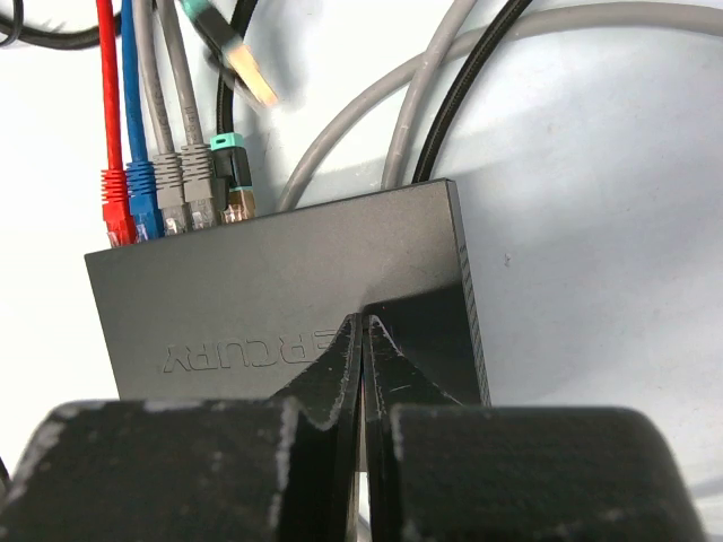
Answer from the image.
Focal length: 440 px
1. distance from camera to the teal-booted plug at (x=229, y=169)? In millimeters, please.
Close to 162 mm.
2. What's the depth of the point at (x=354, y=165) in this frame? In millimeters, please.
174 mm from the camera.
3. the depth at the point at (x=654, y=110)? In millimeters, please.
142 mm from the camera.
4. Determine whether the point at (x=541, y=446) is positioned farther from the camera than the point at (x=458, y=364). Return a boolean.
false
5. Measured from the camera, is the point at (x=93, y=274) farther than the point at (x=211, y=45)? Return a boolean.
true
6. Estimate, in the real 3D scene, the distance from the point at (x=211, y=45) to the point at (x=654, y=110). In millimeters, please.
About 153 mm, straight-line.
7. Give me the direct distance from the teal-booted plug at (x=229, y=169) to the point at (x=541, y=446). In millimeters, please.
Around 153 mm.
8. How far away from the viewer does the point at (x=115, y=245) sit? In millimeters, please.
The camera is 188 mm from the point at (x=115, y=245).
